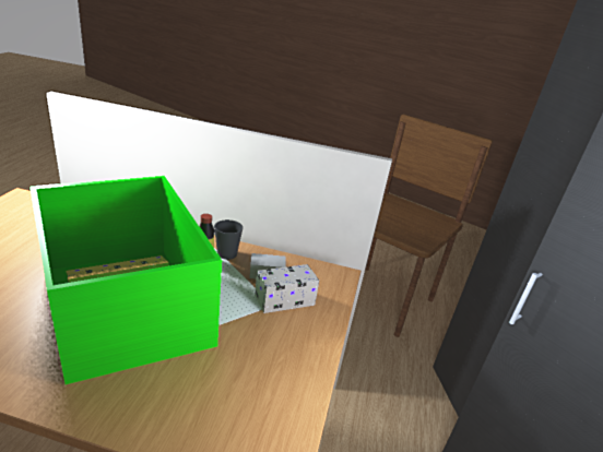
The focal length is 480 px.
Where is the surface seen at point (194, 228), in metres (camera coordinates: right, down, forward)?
(-0.221, 0.006, 0.980)

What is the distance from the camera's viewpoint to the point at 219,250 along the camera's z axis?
4.189ft

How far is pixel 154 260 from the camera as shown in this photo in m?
1.09

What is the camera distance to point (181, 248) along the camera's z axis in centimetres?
109.7

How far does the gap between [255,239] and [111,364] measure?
806 millimetres

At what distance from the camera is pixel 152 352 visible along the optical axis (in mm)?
910

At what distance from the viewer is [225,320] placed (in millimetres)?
1066

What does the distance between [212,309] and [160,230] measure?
392 millimetres

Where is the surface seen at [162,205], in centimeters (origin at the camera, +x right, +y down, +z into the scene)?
(-35.6, -5.0, 120.6)

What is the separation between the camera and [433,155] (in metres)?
2.23

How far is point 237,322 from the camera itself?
1067 mm

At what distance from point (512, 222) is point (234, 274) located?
930 mm

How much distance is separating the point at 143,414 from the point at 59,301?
24.7 cm

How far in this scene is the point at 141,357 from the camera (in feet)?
2.96

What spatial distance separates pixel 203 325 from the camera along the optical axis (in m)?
0.94

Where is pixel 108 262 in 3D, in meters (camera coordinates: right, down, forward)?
(-0.494, 0.094, 1.195)
